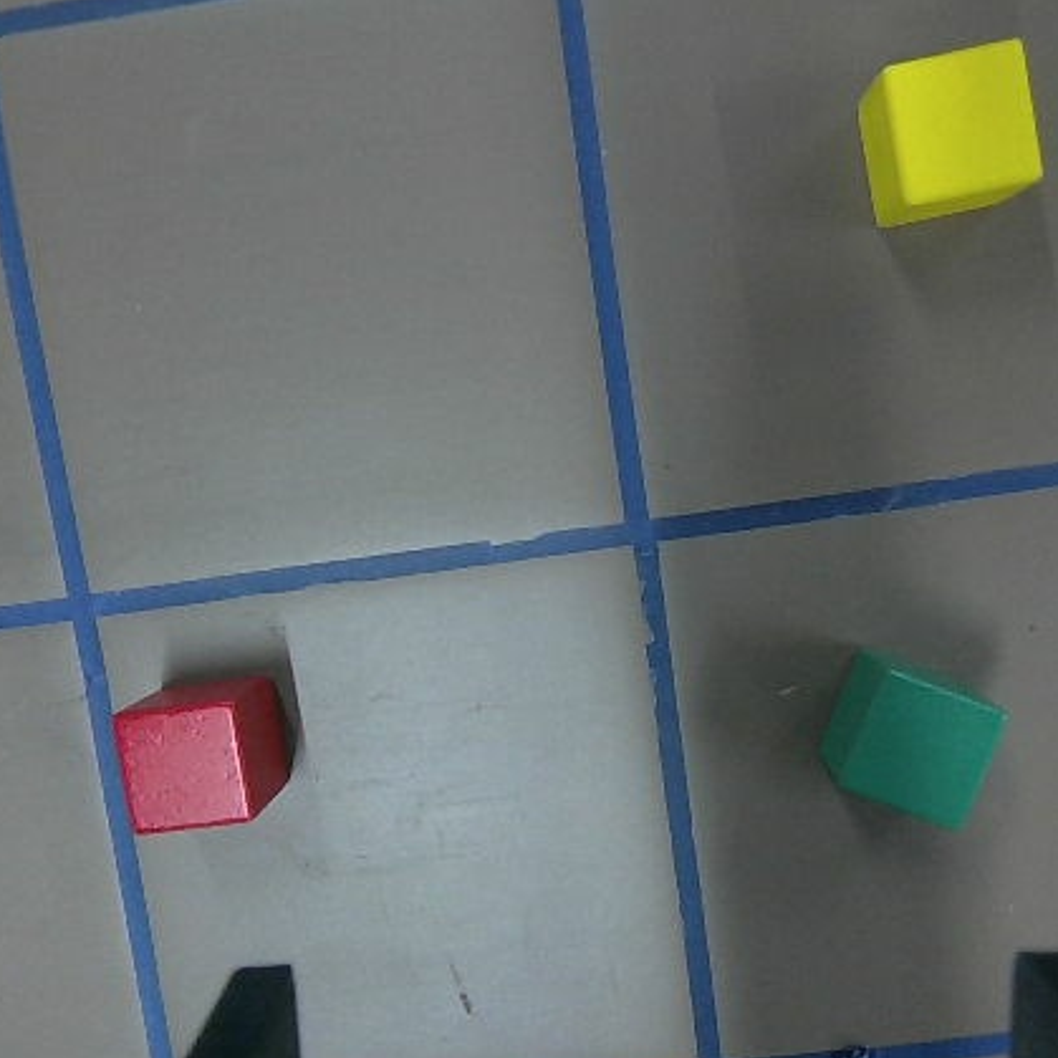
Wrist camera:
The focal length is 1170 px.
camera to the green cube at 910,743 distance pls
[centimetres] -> 45 cm.
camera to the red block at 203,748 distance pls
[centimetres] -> 46 cm.
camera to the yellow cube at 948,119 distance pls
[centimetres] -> 42 cm.
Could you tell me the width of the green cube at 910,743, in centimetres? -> 6 cm.
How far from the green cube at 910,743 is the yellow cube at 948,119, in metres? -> 0.23 m.
